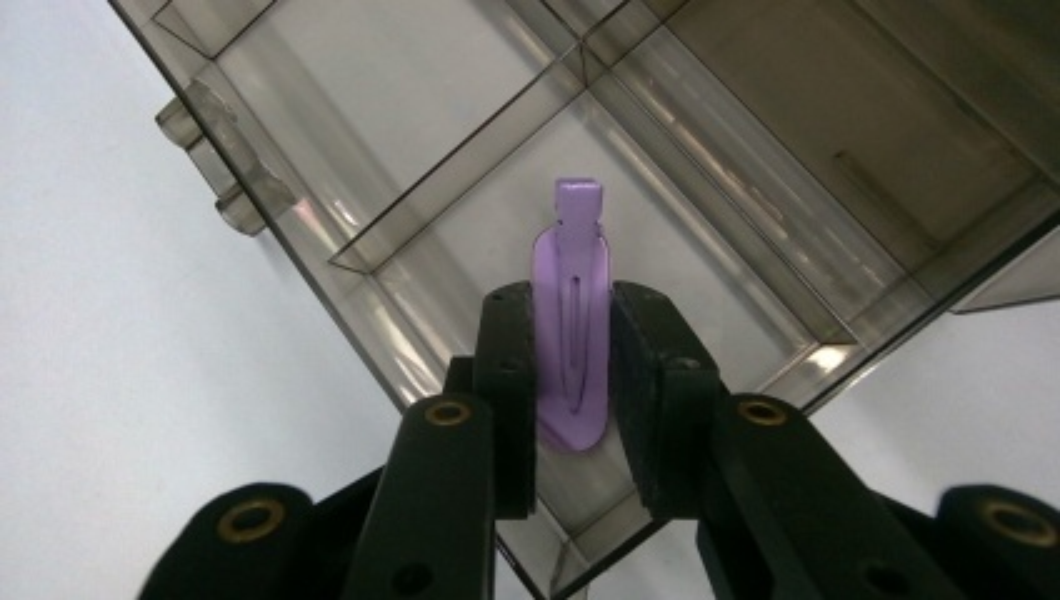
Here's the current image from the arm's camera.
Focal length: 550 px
Input: Tell me how long the purple hair clip is, end to end. Use inches. Tell me briefly.
Output: My estimate is 1.8 in.
Input: Check whether the width of the purple hair clip is under 1 in. Answer yes or no.
Output: Yes.
